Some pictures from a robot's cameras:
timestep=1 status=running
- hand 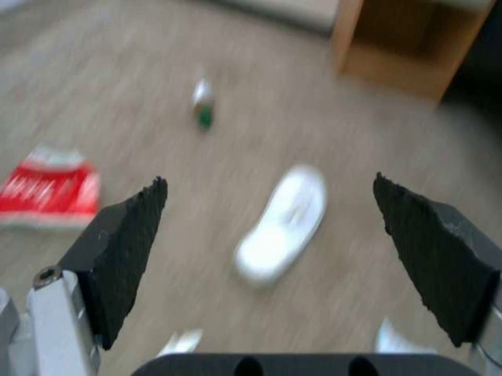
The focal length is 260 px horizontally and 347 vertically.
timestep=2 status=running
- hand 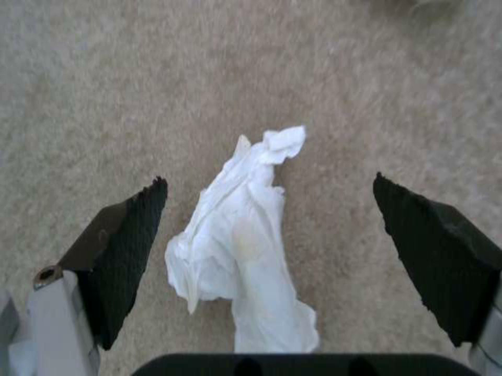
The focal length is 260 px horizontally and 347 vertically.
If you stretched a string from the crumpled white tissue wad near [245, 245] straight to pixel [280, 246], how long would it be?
1.9 cm
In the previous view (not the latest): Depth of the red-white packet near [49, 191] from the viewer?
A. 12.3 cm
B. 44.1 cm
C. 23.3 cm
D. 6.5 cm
B.
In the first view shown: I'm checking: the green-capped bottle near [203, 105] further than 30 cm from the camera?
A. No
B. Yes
B.
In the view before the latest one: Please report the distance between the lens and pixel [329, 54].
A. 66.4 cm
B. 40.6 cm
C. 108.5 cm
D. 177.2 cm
C.
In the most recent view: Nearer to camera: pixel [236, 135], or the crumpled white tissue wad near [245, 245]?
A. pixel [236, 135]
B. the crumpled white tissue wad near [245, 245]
B.
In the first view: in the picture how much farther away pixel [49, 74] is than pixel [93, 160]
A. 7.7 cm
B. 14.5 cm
B.
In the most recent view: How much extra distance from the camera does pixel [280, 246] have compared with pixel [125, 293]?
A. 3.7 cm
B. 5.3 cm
B.
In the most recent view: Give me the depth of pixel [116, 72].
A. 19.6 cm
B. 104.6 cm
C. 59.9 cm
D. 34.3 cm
A.
